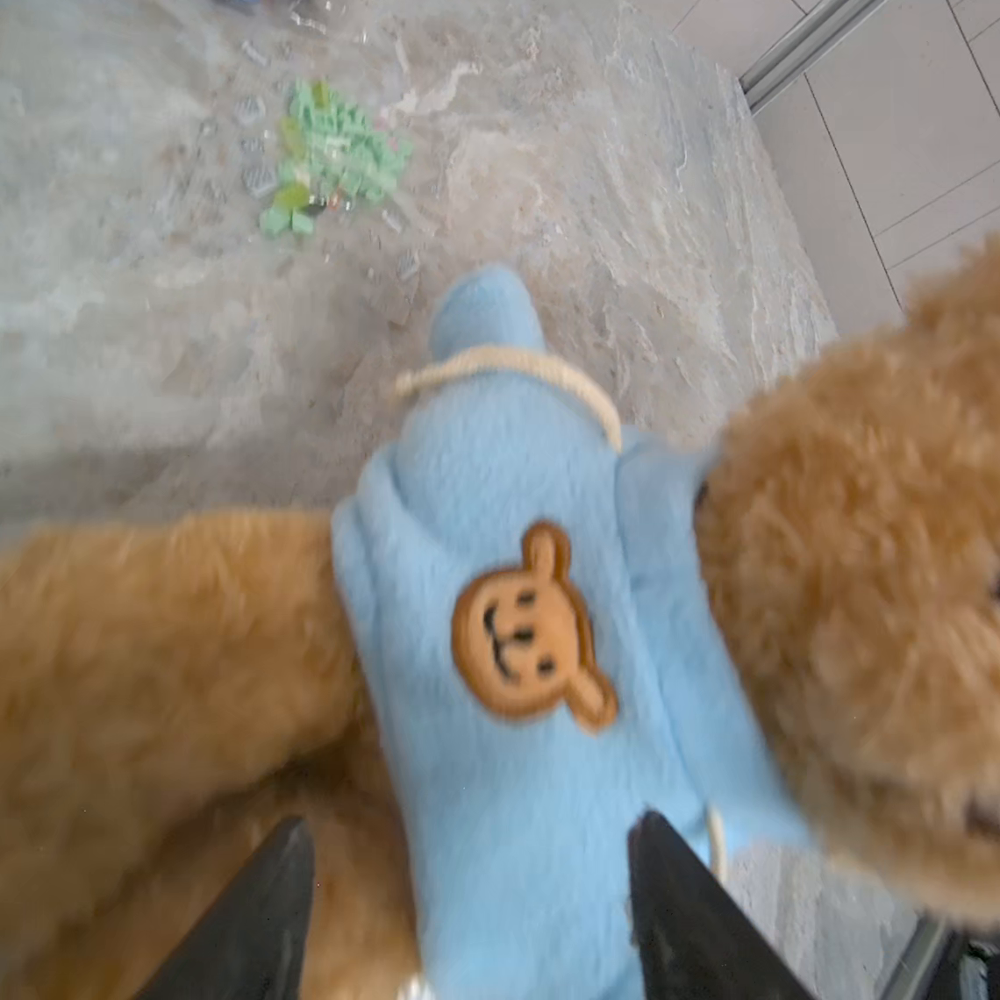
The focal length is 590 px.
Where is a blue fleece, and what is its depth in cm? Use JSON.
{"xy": [525, 796], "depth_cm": 11.8}
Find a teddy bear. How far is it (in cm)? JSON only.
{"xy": [863, 632], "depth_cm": 10.5}
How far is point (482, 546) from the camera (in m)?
0.129
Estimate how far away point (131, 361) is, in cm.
18.6
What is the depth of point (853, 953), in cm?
33.0
